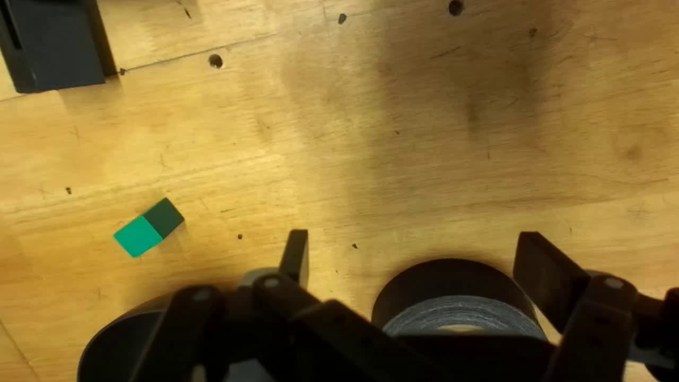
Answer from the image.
Name the side of the block @ 149,228 where the tape @ 451,292 isn't, right or left. Format: JSON
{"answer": "left"}
Would it be a mistake to describe the block @ 149,228 as being to the left of the tape @ 451,292 in this photo? Format: JSON
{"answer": "no"}
